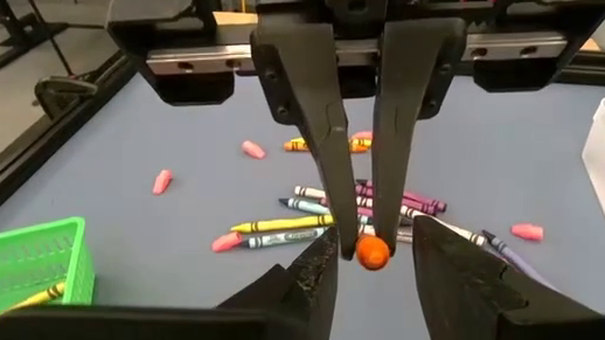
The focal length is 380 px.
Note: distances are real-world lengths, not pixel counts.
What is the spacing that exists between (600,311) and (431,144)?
0.219 m

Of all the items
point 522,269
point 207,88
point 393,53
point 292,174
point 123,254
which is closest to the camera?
point 393,53

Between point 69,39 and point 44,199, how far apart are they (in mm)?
2808

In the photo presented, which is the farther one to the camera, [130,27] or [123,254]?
[123,254]

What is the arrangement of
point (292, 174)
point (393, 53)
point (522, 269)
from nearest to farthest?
point (393, 53) → point (522, 269) → point (292, 174)

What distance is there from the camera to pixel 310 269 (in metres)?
0.072

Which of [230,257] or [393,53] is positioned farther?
[230,257]

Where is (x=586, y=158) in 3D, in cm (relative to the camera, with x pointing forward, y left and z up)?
(38.2, -30.7, 1.3)

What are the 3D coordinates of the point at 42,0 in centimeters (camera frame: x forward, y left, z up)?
(324.6, 212.6, 139.3)

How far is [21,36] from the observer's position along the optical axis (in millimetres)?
2614

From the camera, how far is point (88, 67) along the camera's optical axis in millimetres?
2372

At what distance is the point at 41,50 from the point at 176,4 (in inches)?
120.90

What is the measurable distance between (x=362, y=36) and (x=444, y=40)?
0.034m

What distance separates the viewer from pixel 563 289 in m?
0.287

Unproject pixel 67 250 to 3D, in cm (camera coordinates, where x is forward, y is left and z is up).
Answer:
(30.7, 18.2, -6.3)

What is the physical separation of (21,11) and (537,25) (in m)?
3.552

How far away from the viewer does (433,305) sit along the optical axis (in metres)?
0.084

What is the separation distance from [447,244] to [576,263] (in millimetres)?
304

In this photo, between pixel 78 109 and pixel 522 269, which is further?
pixel 78 109

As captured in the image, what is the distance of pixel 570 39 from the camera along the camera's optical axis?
5.51 inches

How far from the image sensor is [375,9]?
137 millimetres

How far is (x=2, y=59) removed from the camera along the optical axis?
2.511m

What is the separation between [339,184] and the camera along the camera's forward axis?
12.6 cm
